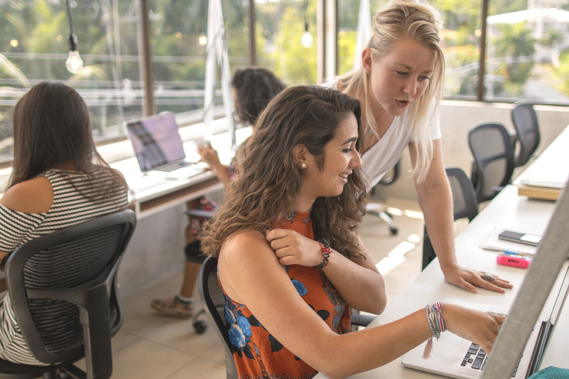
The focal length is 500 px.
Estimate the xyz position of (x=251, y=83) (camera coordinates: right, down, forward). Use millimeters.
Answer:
(-193, -625, 2928)

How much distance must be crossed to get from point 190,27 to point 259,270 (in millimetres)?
3262

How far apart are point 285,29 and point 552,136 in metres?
2.69

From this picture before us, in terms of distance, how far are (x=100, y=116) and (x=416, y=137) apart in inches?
92.3

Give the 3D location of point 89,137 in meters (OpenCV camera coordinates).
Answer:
(-0.71, -0.19, 1.81)

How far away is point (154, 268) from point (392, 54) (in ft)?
7.91

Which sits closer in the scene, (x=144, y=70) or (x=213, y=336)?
(x=213, y=336)

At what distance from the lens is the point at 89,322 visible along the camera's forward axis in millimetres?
1601

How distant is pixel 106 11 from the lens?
3.21 m

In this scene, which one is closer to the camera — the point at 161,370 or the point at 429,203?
the point at 429,203

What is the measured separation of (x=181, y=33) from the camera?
380 cm

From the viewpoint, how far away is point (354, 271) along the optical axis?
1.24 m

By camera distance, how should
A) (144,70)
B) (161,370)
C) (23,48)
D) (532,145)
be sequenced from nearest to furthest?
(161,370) → (23,48) → (144,70) → (532,145)

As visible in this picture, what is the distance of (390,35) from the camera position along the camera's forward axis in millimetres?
1443

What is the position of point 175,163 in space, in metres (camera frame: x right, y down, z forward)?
(-0.70, -0.17, 3.17)

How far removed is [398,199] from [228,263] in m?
4.29

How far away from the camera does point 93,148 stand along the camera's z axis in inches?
72.8

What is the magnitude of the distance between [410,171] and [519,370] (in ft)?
2.86

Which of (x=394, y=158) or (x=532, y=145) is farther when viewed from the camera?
(x=532, y=145)

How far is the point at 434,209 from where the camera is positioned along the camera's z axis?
5.32 feet

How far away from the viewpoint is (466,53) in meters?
4.91

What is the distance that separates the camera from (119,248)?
1718mm

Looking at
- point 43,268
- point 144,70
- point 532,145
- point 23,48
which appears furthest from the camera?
point 532,145
